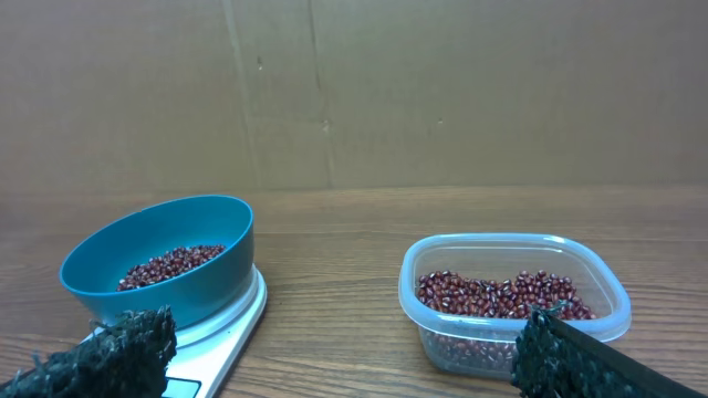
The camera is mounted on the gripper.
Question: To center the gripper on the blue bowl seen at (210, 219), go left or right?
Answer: Left

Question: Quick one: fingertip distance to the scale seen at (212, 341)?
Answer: ~10.5 inches

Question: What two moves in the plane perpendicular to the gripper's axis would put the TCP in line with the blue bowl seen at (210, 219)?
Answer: Left by 6.4 inches; down by 4.8 inches

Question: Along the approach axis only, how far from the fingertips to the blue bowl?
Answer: ~11.4 inches

